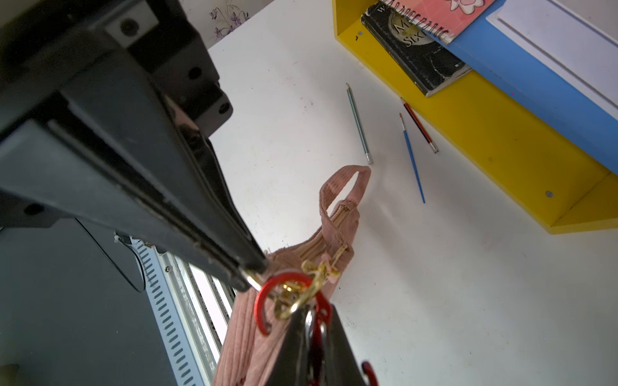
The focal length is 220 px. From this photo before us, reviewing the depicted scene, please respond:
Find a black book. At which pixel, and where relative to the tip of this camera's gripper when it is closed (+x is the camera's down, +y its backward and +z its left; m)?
(414,50), offset (-0.295, -0.306, -0.191)

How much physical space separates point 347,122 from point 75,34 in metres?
0.390

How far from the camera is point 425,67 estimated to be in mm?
388

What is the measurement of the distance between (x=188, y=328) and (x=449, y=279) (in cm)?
43.3

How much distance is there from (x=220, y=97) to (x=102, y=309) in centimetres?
51.3

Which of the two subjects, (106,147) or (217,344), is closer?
(106,147)

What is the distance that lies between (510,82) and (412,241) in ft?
0.740

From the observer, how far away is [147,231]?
69 millimetres

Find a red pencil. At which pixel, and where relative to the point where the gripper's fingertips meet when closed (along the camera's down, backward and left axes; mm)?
(419, 125), offset (-161, -292, -194)

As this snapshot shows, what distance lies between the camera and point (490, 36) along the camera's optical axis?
25.8 cm

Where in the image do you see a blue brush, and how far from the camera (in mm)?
[413, 160], 378 mm

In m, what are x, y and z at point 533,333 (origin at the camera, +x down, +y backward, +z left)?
(0.181, -0.294, -0.304)

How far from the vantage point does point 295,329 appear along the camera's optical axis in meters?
0.076

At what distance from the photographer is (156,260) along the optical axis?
16.09 inches

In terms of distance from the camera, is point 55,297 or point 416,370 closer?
point 416,370

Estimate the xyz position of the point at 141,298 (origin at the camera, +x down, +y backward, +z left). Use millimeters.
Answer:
(183, -398, 313)

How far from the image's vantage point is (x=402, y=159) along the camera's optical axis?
0.383 metres

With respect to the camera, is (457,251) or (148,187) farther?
(457,251)

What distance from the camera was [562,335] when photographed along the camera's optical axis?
0.949ft

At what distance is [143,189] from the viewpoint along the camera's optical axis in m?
0.071
